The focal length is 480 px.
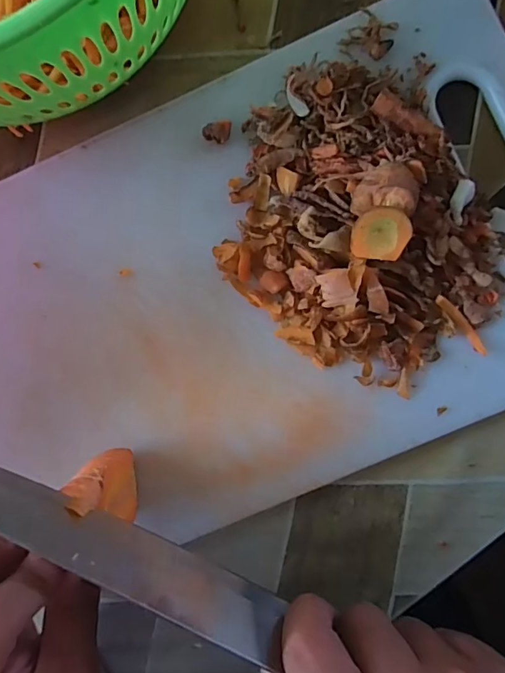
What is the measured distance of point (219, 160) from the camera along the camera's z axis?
0.750 ft

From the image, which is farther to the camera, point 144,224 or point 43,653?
point 144,224

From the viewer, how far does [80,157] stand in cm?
23.0

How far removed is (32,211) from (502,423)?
0.828ft

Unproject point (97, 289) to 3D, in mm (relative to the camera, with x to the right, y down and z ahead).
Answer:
(-78, -24, 234)

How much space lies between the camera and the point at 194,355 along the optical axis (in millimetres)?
235

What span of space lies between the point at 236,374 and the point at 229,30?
17.3 cm

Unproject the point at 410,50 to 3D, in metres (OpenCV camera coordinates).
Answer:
(0.075, -0.137, 0.224)

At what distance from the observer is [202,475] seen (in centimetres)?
23.7

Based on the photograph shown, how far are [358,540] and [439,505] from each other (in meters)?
0.043

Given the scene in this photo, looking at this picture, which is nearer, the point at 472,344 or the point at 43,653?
the point at 43,653

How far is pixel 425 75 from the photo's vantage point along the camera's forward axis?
0.738 feet

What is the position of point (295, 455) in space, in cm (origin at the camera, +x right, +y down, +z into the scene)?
(2.0, 5.7, 23.3)

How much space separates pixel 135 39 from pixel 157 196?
73mm

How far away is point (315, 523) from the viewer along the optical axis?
0.789ft

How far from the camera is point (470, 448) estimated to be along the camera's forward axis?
23.6 centimetres

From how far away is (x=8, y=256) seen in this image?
0.765 ft

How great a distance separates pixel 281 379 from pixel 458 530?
113 millimetres

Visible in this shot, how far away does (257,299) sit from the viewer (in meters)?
0.229

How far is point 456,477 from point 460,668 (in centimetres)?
8.4

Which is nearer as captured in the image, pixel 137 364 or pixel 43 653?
pixel 43 653
